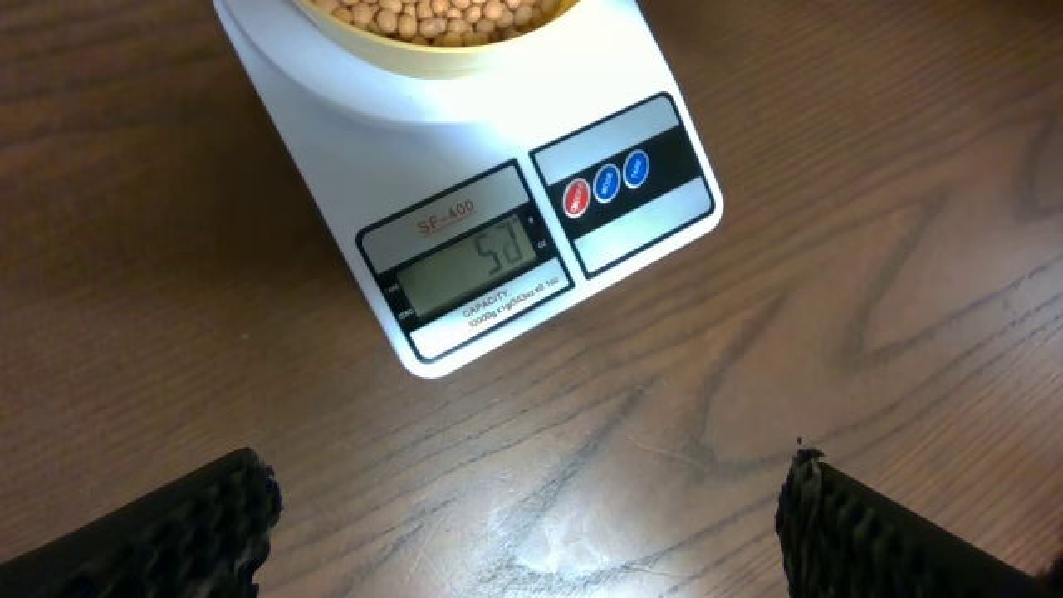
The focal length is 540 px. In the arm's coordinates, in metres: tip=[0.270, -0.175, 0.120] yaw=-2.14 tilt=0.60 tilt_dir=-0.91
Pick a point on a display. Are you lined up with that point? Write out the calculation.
Display: pixel (459, 271)
Where the gripper would land if lowered vertically: (464, 414)
Gap right in the picture ~ -0.005 m
Gap up in the picture ~ 0.055 m
Picture right, in the arm's axes = (cos(yaw), sin(yaw)) = (cos(-2.14), sin(-2.14)) = (-0.539, -0.842)
Picture up, in the arm's axes = (-sin(yaw), cos(yaw)) = (0.842, -0.539)
Move = gap right * picture right + gap up * picture up = -0.005 * (-0.539, -0.842) + 0.055 * (0.842, -0.539) = (0.049, -0.025) m
Target = tip + move = (0.270, -0.175) + (0.049, -0.025) = (0.319, -0.200) m
Length of the move = sqrt(0.049**2 + (-0.025)**2) = 0.055 m
Lined up (within 0.02 m)? 0.055 >= 0.02, so no
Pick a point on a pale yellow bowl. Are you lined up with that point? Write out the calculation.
Pale yellow bowl: pixel (407, 58)
Where the gripper would land if lowered vertically: (464, 414)
Gap right in the picture ~ -0.025 m
Gap up in the picture ~ 0.108 m
Picture right, in the arm's axes = (cos(yaw), sin(yaw)) = (cos(-2.14), sin(-2.14)) = (-0.539, -0.842)
Picture up, in the arm's axes = (-sin(yaw), cos(yaw)) = (0.842, -0.539)
Move = gap right * picture right + gap up * picture up = -0.025 * (-0.539, -0.842) + 0.108 * (0.842, -0.539) = (0.104, -0.037) m
Target = tip + move = (0.270, -0.175) + (0.104, -0.037) = (0.374, -0.212) m
Length of the move = sqrt(0.104**2 + (-0.037)**2) = 0.110 m
Lined up (within 0.02 m)? 0.110 >= 0.02, so no
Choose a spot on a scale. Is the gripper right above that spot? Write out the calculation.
Scale: pixel (510, 183)
Where the gripper would land if lowered vertically: (464, 414)
Gap right in the picture ~ 0.013 m
Gap up in the picture ~ 0.089 m
Picture right, in the arm's axes = (cos(yaw), sin(yaw)) = (cos(-2.14), sin(-2.14)) = (-0.539, -0.842)
Picture up, in the arm's axes = (-sin(yaw), cos(yaw)) = (0.842, -0.539)
Move = gap right * picture right + gap up * picture up = 0.013 * (-0.539, -0.842) + 0.089 * (0.842, -0.539) = (0.068, -0.059) m
Target = tip + move = (0.270, -0.175) + (0.068, -0.059) = (0.338, -0.234) m
Length of the move = sqrt(0.068**2 + (-0.059)**2) = 0.090 m
Lined up (within 0.02 m)? 0.090 >= 0.02, so no
